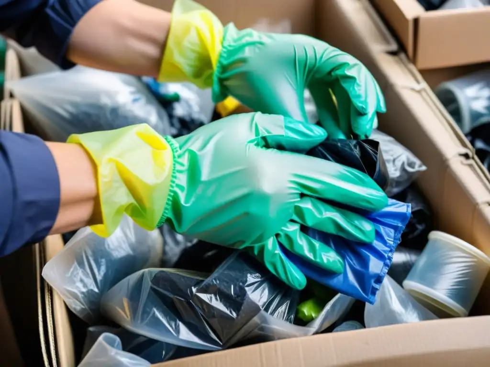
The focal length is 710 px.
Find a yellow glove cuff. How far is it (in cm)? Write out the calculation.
Position in the image: (129, 175)
Endpoints: (121, 128), (142, 227)
Span in pixels = √((142 − 121)² + (227 − 128)²) = 101 px
Physical span ≈ 9.0 cm
Depth = focal length × physical span / span in pixels = 710 × 9.0 / 101 = 63.3 cm
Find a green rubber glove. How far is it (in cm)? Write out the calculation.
Position in the image: (266, 191)
Endpoints: (174, 164), (372, 224)
Span in pixels = √((372 − 174)² + (224 − 164)²) = 207 px
Physical span ≈ 19.6 cm
Depth = focal length × physical span / span in pixels = 710 × 19.6 / 207 = 67.2 cm
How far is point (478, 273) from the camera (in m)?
0.71
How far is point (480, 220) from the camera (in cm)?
71.2
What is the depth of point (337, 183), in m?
0.67
